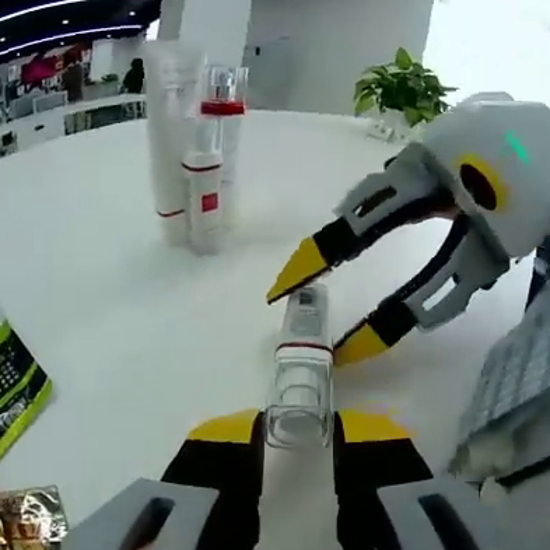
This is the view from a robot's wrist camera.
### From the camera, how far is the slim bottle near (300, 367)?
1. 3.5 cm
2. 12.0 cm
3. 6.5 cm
2. 12.0 cm

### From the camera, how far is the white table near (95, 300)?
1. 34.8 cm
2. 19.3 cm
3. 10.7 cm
2. 19.3 cm

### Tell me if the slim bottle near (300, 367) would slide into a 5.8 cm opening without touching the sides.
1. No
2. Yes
2. Yes

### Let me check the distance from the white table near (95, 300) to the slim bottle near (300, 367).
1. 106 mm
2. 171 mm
2. 171 mm

